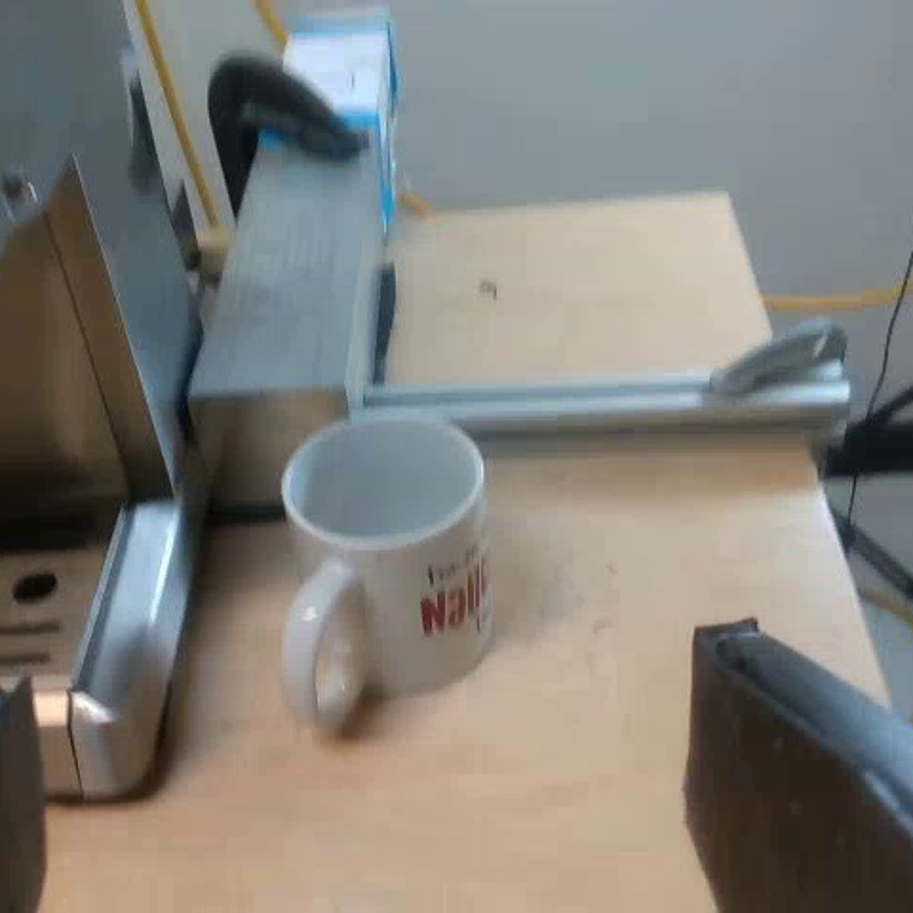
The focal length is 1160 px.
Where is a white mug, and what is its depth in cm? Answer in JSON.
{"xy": [383, 493], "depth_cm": 51.3}
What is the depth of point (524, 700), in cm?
48.9
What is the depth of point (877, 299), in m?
1.472
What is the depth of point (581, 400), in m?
0.591
